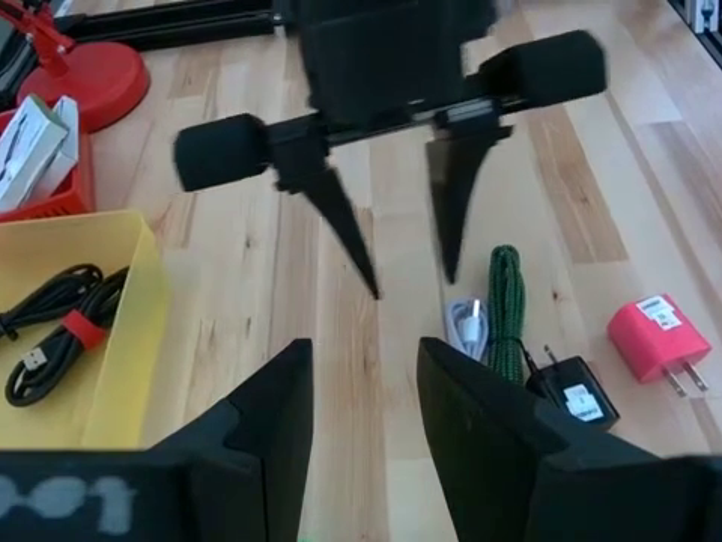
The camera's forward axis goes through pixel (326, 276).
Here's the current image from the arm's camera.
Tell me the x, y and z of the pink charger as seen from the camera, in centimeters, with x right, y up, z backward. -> (18.8, -3.6, -27.3)
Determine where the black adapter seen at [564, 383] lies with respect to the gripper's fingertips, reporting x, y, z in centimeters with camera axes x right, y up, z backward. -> (12.3, -4.1, -16.0)
